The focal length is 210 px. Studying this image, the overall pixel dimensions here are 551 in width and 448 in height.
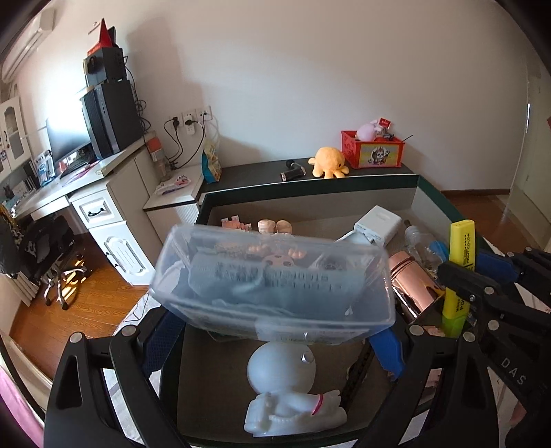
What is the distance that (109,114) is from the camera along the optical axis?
662 millimetres

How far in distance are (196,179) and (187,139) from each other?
287 millimetres

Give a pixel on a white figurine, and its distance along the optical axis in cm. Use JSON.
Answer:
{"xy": [286, 386], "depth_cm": 9.0}

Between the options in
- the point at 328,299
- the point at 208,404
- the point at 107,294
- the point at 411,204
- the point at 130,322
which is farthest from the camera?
the point at 107,294

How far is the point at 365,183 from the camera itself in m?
0.236

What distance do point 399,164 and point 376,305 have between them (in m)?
1.286

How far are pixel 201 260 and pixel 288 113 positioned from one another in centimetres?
119.0

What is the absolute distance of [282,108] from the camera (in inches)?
41.18

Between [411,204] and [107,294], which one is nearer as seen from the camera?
[411,204]

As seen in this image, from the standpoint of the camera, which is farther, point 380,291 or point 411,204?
point 411,204

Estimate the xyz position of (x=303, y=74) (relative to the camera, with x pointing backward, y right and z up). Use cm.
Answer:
(-92.5, 17.6, 82.7)

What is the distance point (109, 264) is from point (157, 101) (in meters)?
1.205

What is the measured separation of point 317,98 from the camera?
1.013 metres

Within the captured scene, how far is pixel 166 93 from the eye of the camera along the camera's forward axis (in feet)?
3.016

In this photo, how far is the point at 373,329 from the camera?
0.069 metres

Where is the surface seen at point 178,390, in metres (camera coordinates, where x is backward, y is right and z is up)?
(-0.093, -0.058, -0.102)

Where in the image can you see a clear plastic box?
(272,279)

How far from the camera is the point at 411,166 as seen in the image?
50.85 inches

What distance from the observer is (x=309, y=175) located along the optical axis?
1.020 m

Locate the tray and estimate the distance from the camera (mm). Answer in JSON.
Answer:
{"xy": [310, 191], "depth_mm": 240}
